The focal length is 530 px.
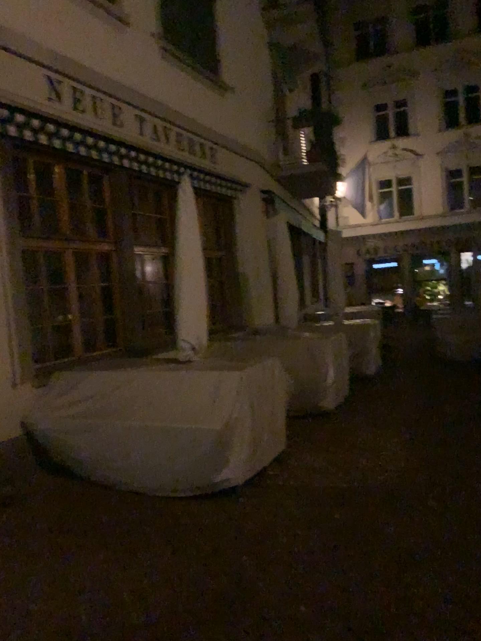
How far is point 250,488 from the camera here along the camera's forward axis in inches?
157

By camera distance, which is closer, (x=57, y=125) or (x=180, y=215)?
(x=180, y=215)

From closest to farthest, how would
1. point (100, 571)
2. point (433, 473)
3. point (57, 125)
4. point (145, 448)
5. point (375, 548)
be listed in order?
point (100, 571) → point (375, 548) → point (145, 448) → point (433, 473) → point (57, 125)

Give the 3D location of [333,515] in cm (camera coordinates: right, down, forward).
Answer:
(62, 133, 351)

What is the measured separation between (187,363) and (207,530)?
1342 millimetres

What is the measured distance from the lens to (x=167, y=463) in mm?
3717

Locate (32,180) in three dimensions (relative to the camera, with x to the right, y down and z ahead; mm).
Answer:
(-1764, -1137, 4543)

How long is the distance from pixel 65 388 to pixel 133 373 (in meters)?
0.58

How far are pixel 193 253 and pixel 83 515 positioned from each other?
2.10 meters

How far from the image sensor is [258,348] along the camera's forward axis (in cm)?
485

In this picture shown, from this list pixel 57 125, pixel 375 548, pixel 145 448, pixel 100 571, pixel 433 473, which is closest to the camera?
pixel 100 571

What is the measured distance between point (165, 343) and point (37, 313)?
1126mm

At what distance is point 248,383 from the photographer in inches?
158

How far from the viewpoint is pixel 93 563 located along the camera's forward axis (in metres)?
2.95

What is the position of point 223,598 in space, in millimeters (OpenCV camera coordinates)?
(-80, 1395, 2607)

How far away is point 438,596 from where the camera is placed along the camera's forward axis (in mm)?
2633

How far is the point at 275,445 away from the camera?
179 inches

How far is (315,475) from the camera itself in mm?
4219

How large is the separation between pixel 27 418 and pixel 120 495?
1.05 meters

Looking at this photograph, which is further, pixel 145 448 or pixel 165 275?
pixel 165 275

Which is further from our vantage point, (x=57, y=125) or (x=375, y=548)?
(x=57, y=125)

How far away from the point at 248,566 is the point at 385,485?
152cm

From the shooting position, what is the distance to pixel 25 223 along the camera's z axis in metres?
4.50
